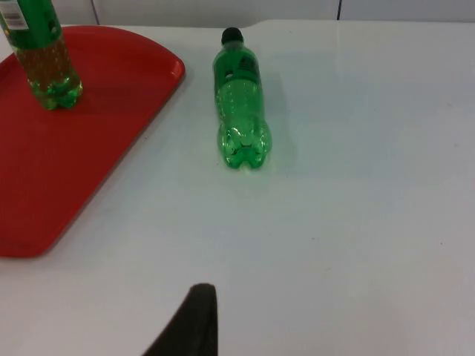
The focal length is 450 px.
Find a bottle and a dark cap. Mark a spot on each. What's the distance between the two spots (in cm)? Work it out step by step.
Bottle: at (245, 141), depth: about 47.8 cm
Dark cap: at (231, 33), depth: about 62.2 cm
Offset in the image plane: about 16.4 cm
Depth offset = 62.2 - 47.8 = 14.4 cm
Total distance = sqrt(offset in the image plane^2 + depth offset^2) = sqrt(16.4^2 + 14.4^2) = 21.8 cm
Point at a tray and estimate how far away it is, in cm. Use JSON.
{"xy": [58, 153], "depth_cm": 54.0}
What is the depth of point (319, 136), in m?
0.54
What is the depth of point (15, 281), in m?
0.43
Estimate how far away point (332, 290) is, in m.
0.41
